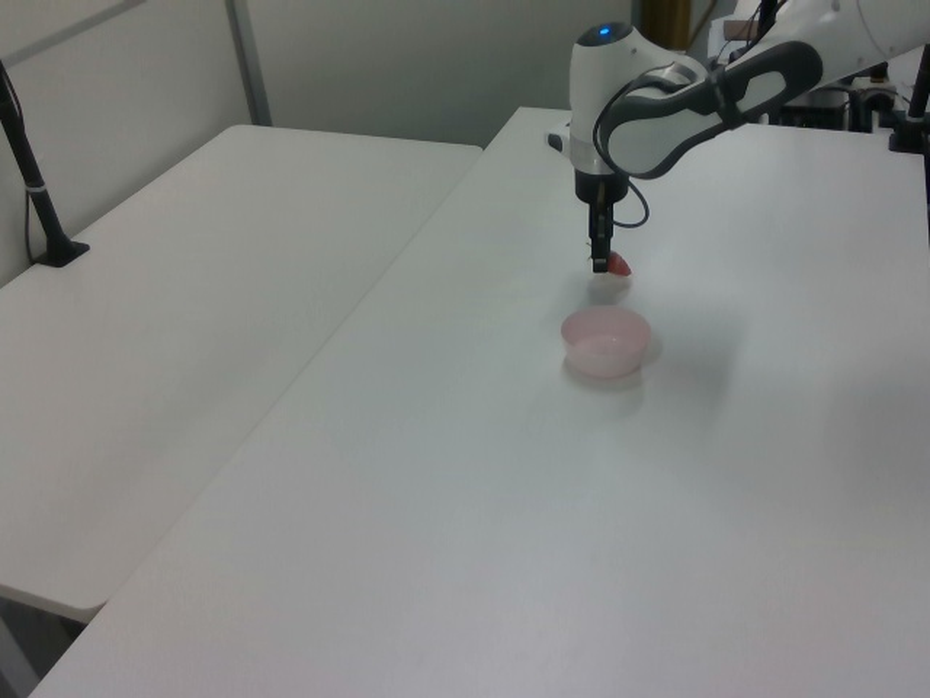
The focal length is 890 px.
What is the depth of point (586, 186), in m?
1.20
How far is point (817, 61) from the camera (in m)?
0.91
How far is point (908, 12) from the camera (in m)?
0.85
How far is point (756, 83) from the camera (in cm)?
93.0
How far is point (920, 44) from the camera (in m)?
0.89
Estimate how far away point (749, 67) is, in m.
0.93
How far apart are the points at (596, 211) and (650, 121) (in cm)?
23.6
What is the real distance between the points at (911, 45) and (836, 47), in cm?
7.1
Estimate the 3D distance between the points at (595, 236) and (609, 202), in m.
0.05
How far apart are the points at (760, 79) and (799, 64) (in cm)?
4.0
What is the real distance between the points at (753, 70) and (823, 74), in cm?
7.0
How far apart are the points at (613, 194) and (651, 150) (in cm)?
19.4
